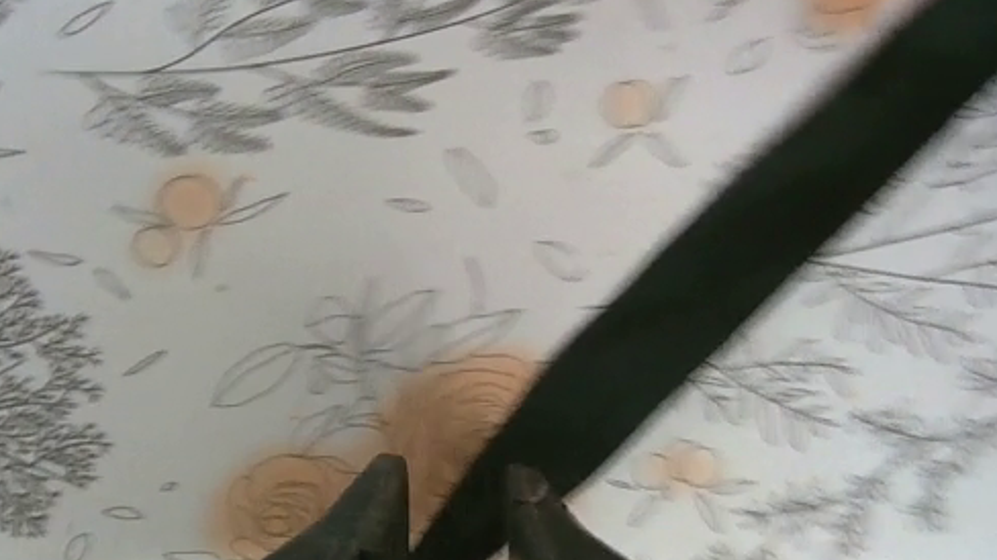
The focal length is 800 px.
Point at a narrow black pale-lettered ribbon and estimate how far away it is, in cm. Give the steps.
Location: (816, 178)
Edges: (693, 220), (764, 299)
Apparent span = sqrt((764 - 693)**2 + (299 - 220)**2) = 106 px
Actual span ~ 2.3 cm
Depth = focal length * actual span / apparent span = 800 * 2.3 / 106 = 17.4 cm
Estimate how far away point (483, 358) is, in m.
0.166
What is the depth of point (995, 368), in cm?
17.5
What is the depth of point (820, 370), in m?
0.172
